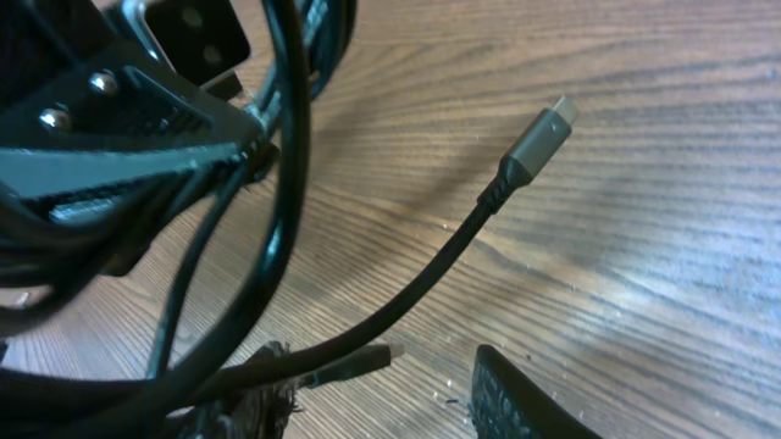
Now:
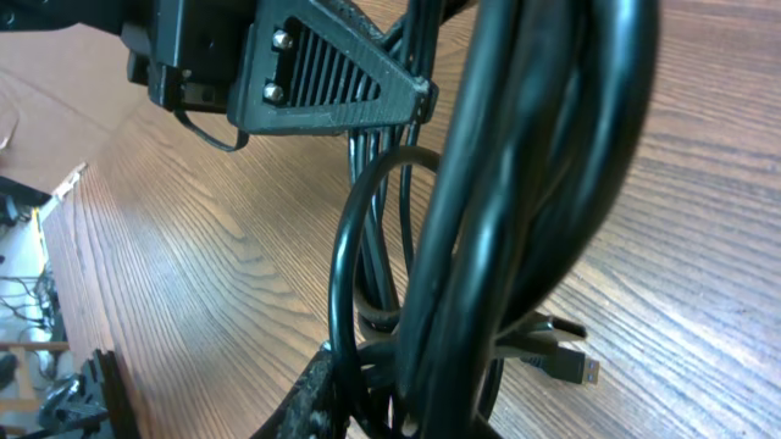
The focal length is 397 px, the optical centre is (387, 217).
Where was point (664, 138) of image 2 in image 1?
[619, 78]
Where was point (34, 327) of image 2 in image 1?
out of view
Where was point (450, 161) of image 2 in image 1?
moved
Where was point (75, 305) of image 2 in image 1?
out of view
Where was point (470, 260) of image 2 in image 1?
moved
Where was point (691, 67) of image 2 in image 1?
out of view
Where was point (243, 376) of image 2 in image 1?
out of view
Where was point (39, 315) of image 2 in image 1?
out of view
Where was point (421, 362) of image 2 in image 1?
on the gripper
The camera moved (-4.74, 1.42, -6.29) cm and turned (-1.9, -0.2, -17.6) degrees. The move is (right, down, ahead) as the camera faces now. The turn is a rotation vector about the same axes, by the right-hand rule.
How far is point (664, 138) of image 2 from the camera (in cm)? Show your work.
Same point in image 1: (619, 78)
Lens distortion: small
Without the rotation = (619, 78) rotated by (1.9, 0.2, 17.6) degrees = (657, 141)
Disparity in x = 657 - 664 = -7 px, too small to triangulate
Estimated depth ≈ 26.3 cm
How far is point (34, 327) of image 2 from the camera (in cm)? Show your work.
Same point in image 1: out of view, so can't triangulate
Estimated depth ≈ 217.2 cm
